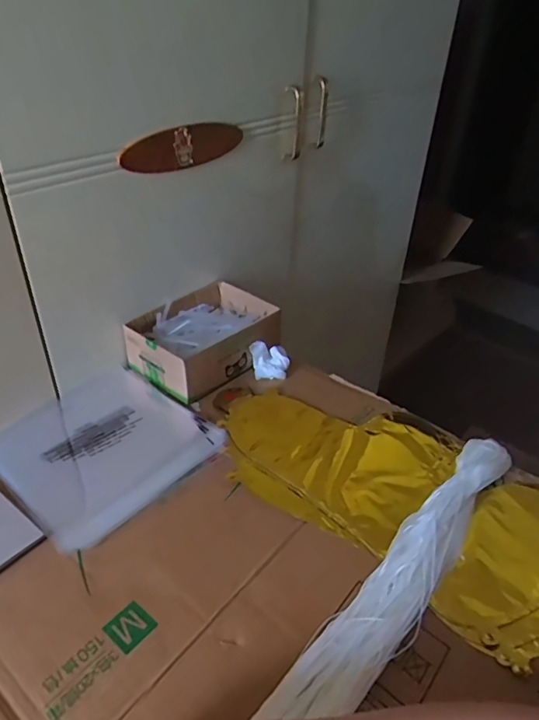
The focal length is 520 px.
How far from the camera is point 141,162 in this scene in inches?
23.87

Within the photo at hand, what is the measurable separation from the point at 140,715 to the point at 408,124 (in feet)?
3.975

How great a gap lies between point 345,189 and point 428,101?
342mm

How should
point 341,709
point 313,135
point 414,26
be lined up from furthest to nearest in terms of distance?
point 414,26 → point 313,135 → point 341,709

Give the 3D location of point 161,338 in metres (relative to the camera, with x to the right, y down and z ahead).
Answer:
(-0.145, -0.029, 0.704)

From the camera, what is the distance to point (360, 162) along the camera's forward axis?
140.0 cm

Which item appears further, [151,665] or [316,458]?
[316,458]

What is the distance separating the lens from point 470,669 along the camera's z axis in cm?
43.3

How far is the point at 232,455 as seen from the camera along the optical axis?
60.6cm

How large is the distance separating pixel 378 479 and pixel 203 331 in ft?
1.003

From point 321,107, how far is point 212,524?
662 millimetres

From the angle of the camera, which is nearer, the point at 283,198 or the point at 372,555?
the point at 372,555

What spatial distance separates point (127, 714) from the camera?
1.269ft

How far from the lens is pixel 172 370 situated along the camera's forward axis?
65.7 cm

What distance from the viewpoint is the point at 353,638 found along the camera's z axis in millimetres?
422

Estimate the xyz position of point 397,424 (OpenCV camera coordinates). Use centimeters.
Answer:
(16.3, 8.2, 66.6)

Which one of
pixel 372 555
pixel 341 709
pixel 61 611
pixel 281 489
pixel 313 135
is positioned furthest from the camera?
pixel 313 135

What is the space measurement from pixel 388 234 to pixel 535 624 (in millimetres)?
1137

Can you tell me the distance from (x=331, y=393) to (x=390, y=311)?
2.981 feet

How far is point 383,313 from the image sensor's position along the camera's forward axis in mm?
1586

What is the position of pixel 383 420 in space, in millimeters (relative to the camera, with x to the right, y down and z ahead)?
(147, 78, 672)

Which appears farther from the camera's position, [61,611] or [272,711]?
[61,611]

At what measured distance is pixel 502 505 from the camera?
0.568 metres
